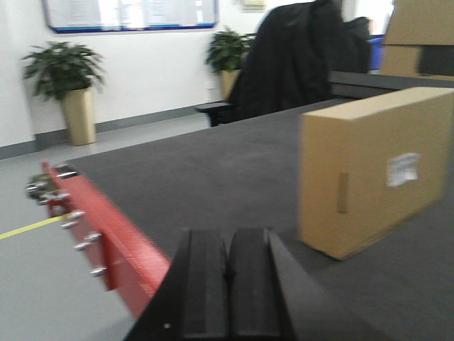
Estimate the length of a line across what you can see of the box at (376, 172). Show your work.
Physical span ≈ 16.8 cm
Edge pixels: (376, 96), (376, 239)
Apparent span = 239 - 96 = 143 px
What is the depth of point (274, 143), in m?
0.821
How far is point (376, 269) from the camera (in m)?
0.373
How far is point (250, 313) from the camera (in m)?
0.078
